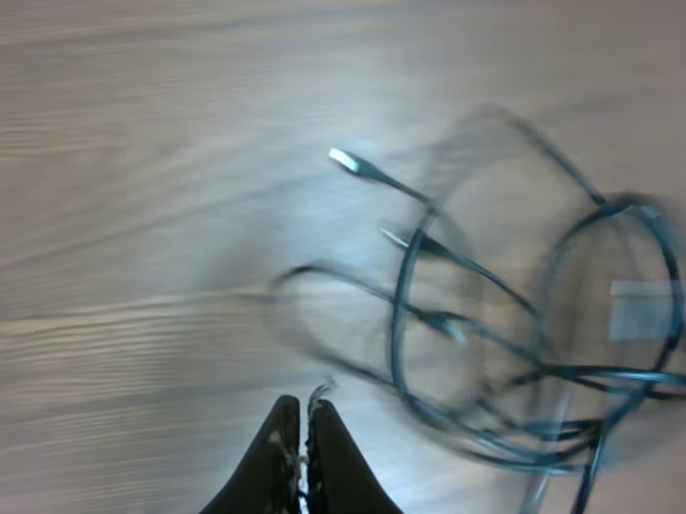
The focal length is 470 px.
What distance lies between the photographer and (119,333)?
34.8cm

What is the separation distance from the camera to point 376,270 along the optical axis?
1.227ft

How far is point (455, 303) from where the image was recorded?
15.07 inches

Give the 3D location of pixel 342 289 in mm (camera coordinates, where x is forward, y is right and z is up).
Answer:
(371, -1, -25)

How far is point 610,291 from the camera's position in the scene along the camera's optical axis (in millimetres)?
400

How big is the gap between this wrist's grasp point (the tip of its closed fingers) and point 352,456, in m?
0.03

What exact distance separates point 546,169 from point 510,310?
0.12 metres

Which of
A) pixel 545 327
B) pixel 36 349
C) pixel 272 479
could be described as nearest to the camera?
pixel 272 479

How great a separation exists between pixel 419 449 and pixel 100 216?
12.33 inches

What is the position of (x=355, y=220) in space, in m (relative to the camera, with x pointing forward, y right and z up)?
(0.372, 0.009, 0.029)

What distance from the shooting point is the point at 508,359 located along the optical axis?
1.276 ft

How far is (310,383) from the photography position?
36.8 cm

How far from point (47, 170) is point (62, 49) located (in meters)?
0.10

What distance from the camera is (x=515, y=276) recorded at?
389mm

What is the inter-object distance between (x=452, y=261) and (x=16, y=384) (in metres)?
0.35

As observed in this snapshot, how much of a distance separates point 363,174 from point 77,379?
27.5 centimetres

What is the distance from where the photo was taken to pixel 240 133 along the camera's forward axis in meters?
0.36

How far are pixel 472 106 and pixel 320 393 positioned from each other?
0.858 feet

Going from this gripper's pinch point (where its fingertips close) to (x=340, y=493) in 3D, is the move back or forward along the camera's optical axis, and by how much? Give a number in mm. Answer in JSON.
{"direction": "back", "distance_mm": 36}

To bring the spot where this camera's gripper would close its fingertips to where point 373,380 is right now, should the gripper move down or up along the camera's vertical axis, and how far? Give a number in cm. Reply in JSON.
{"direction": "down", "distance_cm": 6.5}

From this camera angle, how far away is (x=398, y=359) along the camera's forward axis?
0.38 metres

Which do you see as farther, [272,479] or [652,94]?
[652,94]

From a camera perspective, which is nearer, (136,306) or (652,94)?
(136,306)

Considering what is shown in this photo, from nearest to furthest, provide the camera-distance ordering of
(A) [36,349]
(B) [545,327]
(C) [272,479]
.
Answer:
(C) [272,479], (A) [36,349], (B) [545,327]

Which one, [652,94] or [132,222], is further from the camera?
[652,94]

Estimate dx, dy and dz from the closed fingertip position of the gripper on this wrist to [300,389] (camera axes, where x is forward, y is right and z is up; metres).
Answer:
(0.272, -0.026, -0.071)

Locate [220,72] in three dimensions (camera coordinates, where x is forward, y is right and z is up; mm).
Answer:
(358, -96, 145)
